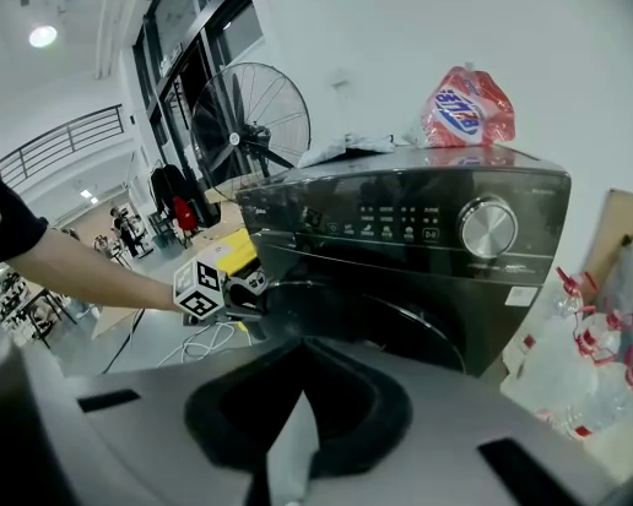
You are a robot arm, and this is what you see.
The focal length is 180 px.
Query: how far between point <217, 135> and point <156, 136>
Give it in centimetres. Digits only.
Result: 330.4
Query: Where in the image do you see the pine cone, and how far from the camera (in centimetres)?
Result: Can't see any pine cone
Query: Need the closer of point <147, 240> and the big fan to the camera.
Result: big fan
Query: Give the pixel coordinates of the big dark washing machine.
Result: <418, 265>
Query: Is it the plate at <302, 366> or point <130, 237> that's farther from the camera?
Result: Plate not found
